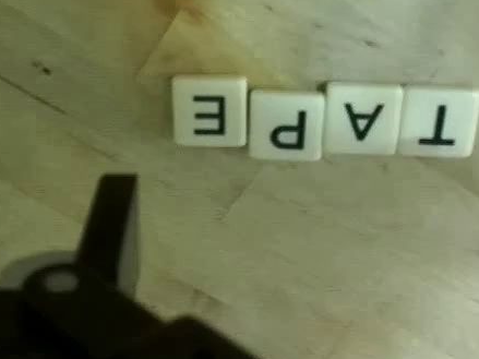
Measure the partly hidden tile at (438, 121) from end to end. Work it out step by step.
True span ≈ 1.9 cm
Edges: (402, 118), (476, 126)
Span in the image = sqrt((476 - 402)^2 + (126 - 118)^2) = 74 px
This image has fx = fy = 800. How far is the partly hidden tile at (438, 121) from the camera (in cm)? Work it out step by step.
Distance from the camera = focal length * true span / span in the image = 800 * 1.9 / 74 = 20.5 cm
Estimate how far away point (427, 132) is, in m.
0.20
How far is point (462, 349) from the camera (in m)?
0.24
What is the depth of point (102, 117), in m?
0.21
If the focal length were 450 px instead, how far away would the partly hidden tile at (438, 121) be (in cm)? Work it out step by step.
Distance from the camera = focal length * true span / span in the image = 450 * 1.9 / 74 = 11.6 cm
